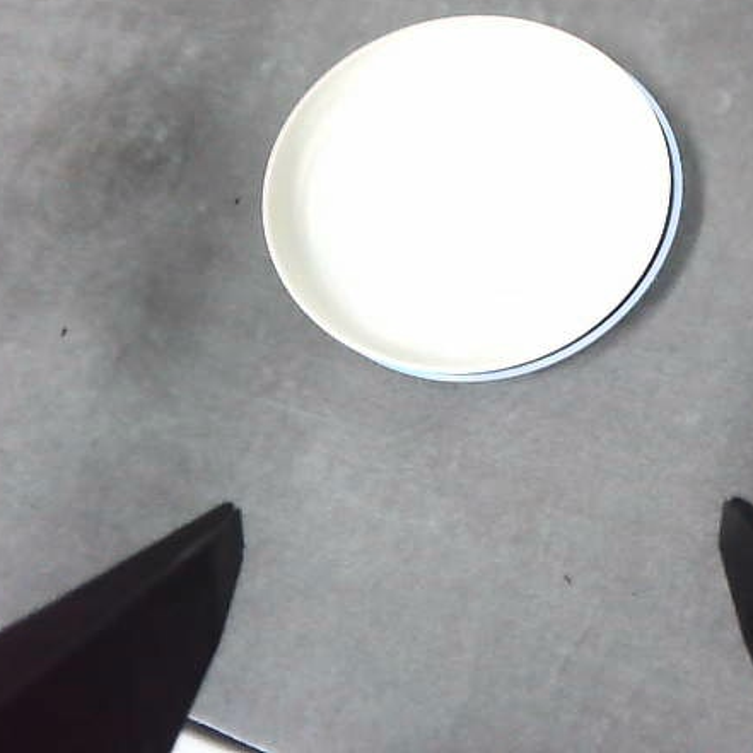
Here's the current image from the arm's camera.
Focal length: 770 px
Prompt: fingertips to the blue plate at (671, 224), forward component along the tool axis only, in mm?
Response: 255 millimetres more.

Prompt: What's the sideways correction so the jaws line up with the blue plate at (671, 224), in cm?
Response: Looks like 9.0 centimetres to the right.

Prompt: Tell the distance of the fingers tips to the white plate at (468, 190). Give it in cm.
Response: My estimate: 31.4 centimetres.

